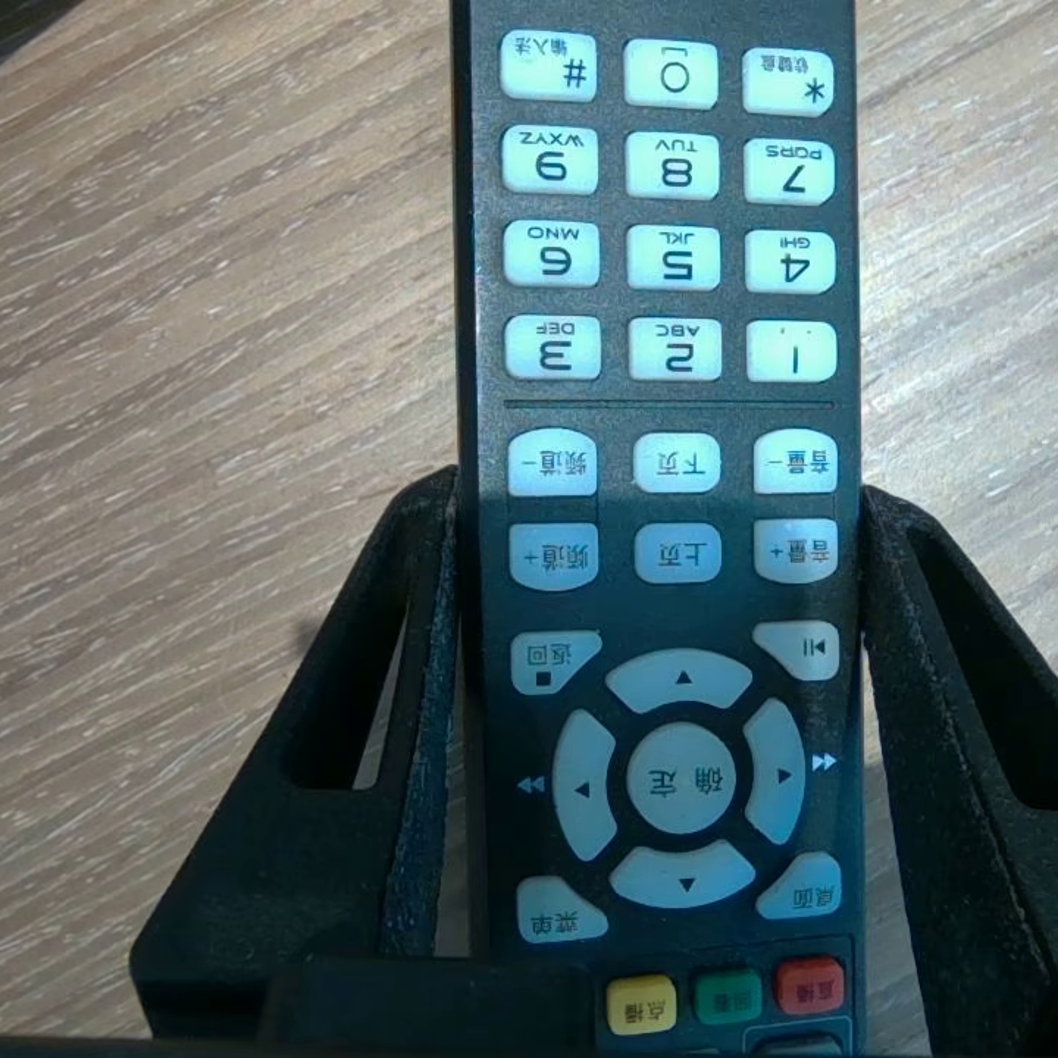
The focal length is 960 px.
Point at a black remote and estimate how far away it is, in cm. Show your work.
Position in the image: (673, 265)
Edges: (460, 529), (855, 523)
Apparent size = √((855 - 460)² + (529 - 523)²) = 395 px
True size ≈ 5.6 cm
Distance = focal length × true size / apparent size = 960 × 5.6 / 395 = 13.6 cm
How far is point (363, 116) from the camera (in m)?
0.14
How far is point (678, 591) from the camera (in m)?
0.13
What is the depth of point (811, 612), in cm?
13.4
